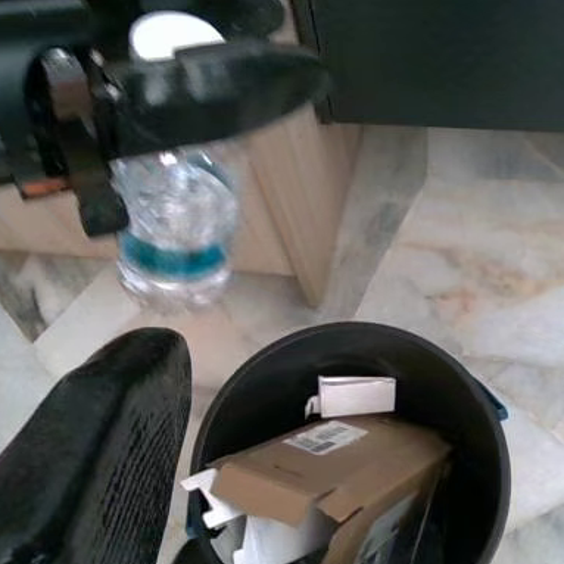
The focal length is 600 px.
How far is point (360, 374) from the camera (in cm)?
66.7
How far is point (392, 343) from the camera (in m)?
0.605
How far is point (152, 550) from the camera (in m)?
0.082
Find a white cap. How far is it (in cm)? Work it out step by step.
Location: (159, 33)
Opposite edges: (130, 36), (221, 36)
Size in pixels = 221 - 130 = 91 px
Real size ~ 2.4 cm
Distance from the camera = focal length * real size / size in pixels = 600 * 2.4 / 91 = 15.8 cm
